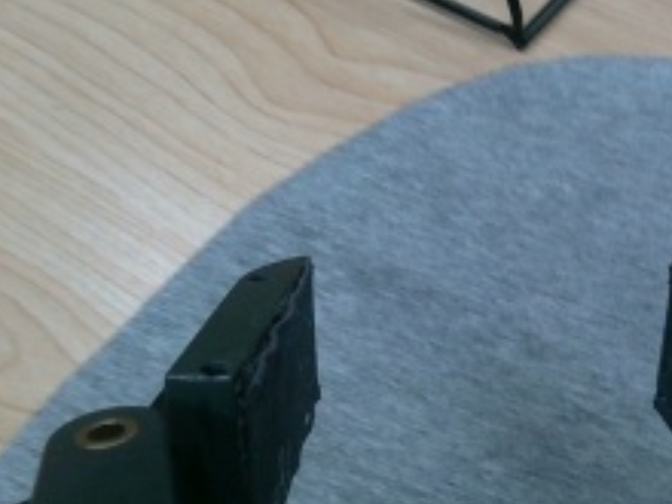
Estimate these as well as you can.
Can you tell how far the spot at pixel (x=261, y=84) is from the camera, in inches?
7.9

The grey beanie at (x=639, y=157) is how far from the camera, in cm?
16.3

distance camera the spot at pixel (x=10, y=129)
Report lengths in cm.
20.3

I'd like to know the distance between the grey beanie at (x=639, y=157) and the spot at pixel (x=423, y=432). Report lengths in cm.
9.0

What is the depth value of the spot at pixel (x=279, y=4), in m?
0.217

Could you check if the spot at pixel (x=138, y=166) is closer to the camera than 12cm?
no

